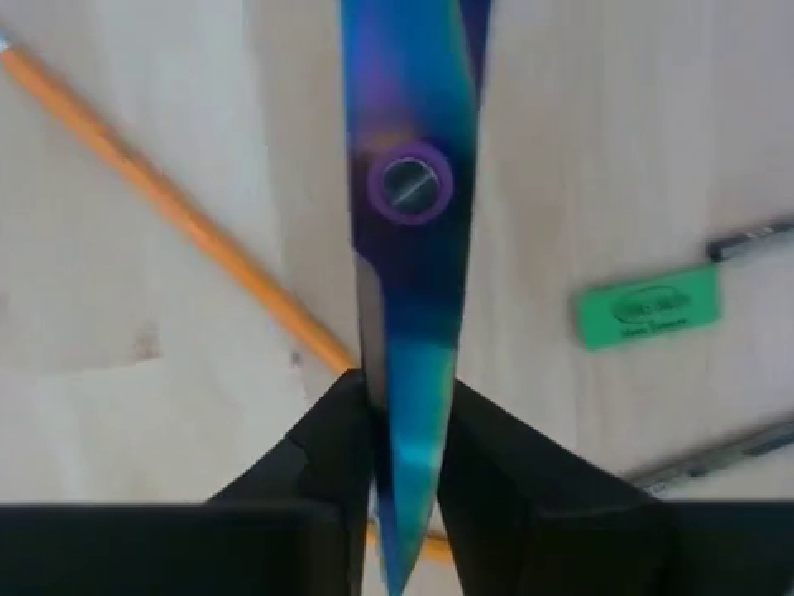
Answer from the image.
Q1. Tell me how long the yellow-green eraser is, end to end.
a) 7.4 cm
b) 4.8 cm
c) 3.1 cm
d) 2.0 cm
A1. b

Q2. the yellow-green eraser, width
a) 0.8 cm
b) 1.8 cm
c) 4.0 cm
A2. b

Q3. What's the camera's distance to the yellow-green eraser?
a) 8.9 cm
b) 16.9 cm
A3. b

